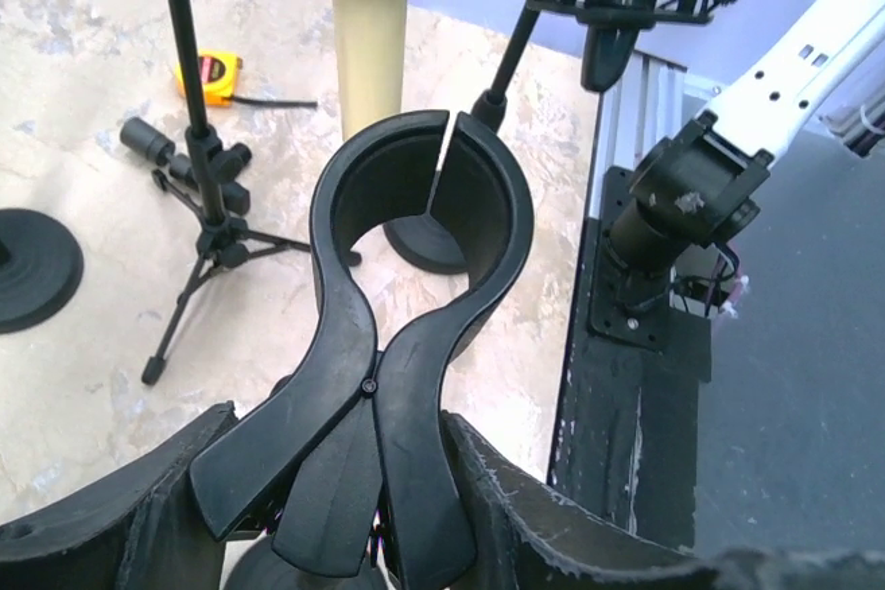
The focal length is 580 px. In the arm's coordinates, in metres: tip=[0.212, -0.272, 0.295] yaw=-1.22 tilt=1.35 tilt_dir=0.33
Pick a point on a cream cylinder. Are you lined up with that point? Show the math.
Cream cylinder: pixel (373, 66)
Where the gripper would land, going straight down: (341, 423)
Offset right in the image ≈ 0.012 m
Offset up in the image ≈ 0.185 m
Image right, in the arm's axes = (cos(yaw), sin(yaw)) = (cos(-1.22), sin(-1.22)) = (0.344, -0.939)
Image up, in the arm's axes = (-sin(yaw), cos(yaw)) = (0.939, 0.344)
Move = offset right · image right + offset up · image up = 0.012 · (0.344, -0.939) + 0.185 · (0.939, 0.344) = (0.178, 0.052) m
Goal = tip + move = (0.212, -0.272) + (0.178, 0.052) = (0.390, -0.220) m
Length of the move = √(0.178² + 0.052²) = 0.185 m
Lined up (within 0.02 m)? 0.185 ≥ 0.02, so no
